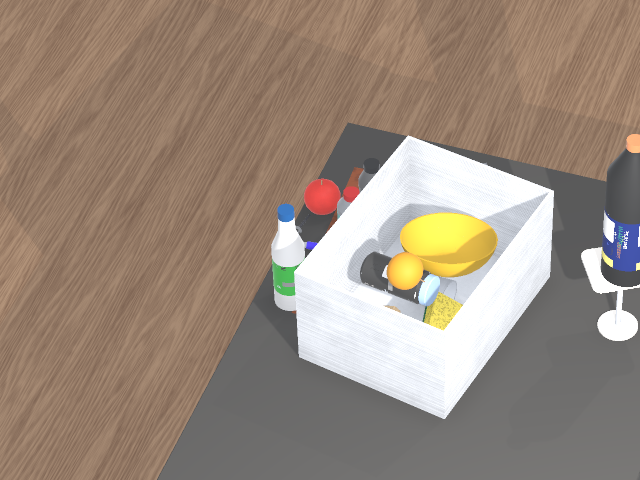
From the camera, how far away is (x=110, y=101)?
6195mm

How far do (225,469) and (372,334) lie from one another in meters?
0.35

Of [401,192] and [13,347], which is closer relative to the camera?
[401,192]

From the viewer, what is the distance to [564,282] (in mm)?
4655

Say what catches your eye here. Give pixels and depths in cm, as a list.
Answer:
- bottle (286, 258): 452.8 cm
- jar (380, 281): 450.0 cm

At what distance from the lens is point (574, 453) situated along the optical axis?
4366 millimetres

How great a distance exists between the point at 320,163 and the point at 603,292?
5.550 feet

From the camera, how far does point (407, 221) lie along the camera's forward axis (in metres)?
4.76

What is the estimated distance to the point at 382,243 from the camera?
4689 mm

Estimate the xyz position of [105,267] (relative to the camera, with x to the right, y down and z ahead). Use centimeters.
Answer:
(-49.2, 6.3, 579.3)

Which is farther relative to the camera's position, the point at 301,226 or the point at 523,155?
the point at 523,155

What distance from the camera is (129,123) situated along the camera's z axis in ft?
20.13

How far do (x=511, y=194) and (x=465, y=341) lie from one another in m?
0.33

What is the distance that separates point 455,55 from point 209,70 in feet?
2.01

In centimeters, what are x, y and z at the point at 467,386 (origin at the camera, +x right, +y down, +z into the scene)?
(26.2, 26.0, 447.5)

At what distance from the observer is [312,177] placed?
5982mm

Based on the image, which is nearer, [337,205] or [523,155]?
[337,205]

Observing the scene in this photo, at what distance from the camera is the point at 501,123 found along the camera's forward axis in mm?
6094
